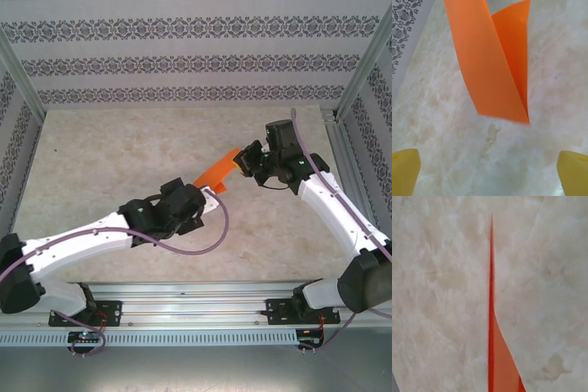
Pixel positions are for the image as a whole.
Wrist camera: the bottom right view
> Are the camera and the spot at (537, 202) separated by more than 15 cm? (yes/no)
yes
